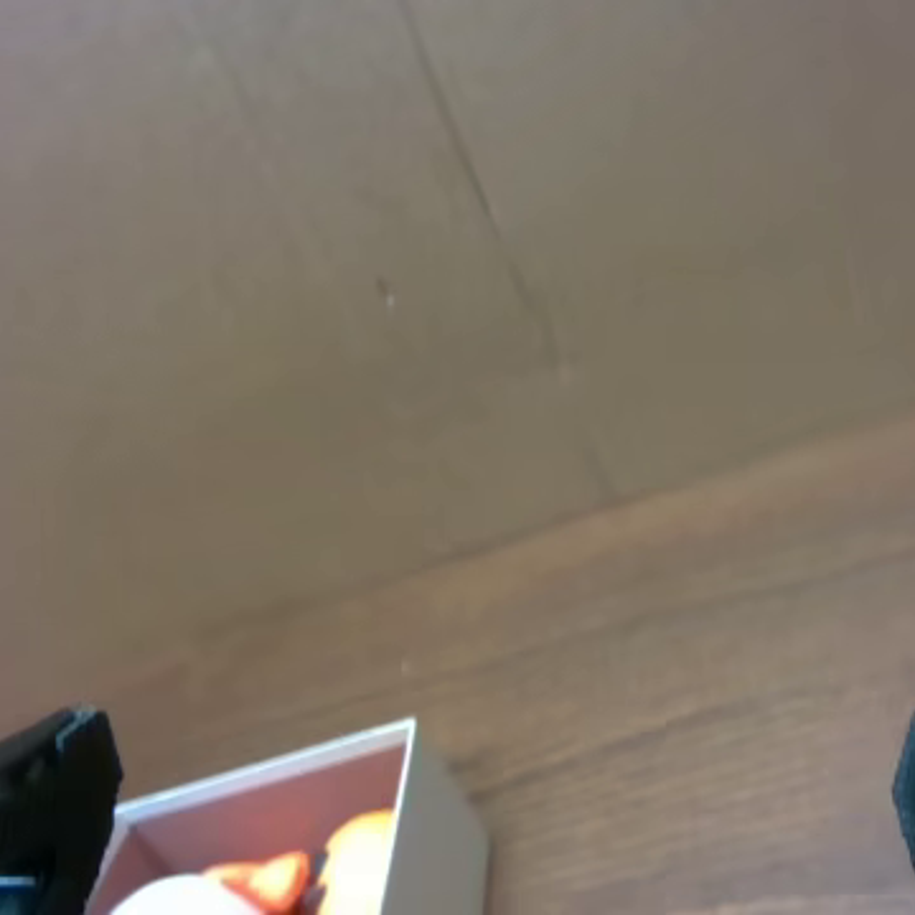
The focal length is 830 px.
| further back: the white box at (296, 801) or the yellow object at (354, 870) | The white box. |
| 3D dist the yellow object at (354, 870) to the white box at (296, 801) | 0.081 m. |
